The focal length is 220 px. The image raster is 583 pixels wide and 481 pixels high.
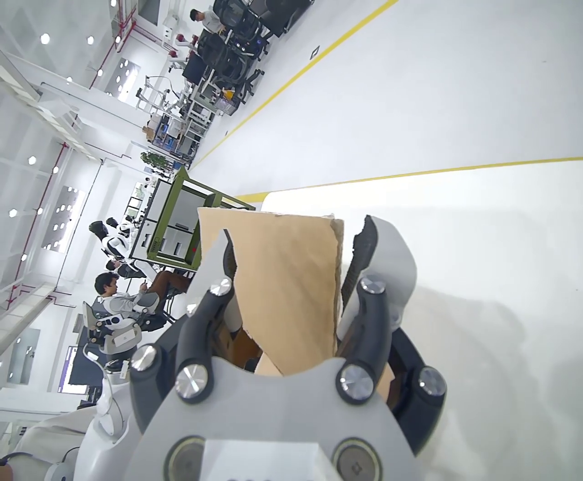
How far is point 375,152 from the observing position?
3.731ft

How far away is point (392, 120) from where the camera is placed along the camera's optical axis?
1.096m

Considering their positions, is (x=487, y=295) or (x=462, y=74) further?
(x=462, y=74)

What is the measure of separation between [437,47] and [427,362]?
144.0 cm

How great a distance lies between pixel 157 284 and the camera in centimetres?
277.3

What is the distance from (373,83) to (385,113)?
31.3cm

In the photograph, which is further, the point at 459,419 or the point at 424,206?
the point at 424,206

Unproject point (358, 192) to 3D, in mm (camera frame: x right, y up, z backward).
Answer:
(125, 67, -348)

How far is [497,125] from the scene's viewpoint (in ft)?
2.288

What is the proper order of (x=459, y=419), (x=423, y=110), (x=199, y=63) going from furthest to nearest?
(x=199, y=63) > (x=423, y=110) > (x=459, y=419)

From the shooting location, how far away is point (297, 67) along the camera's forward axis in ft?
8.015

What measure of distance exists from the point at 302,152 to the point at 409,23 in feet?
3.441

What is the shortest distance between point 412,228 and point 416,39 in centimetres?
147.3

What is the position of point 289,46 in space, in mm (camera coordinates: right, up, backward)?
(130, 2634, -2902)

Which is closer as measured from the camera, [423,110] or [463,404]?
[463,404]

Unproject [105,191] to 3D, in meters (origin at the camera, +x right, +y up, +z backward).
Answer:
(-4.669, 1.159, -5.674)

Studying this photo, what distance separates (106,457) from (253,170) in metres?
2.557

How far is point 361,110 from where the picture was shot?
1.327 m

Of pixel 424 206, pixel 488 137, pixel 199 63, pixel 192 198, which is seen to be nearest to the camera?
pixel 424 206

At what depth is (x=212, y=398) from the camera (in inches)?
2.45

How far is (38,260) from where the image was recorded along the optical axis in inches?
198.43

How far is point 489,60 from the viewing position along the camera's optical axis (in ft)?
2.481

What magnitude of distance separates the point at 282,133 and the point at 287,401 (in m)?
2.454
